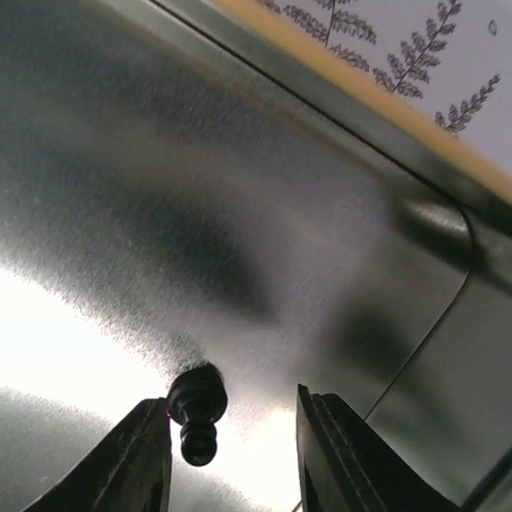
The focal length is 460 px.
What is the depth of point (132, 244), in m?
0.11
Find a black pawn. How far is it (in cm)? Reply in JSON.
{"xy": [196, 397], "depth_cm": 11.5}
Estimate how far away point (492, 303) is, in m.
0.11
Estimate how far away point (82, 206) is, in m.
0.10
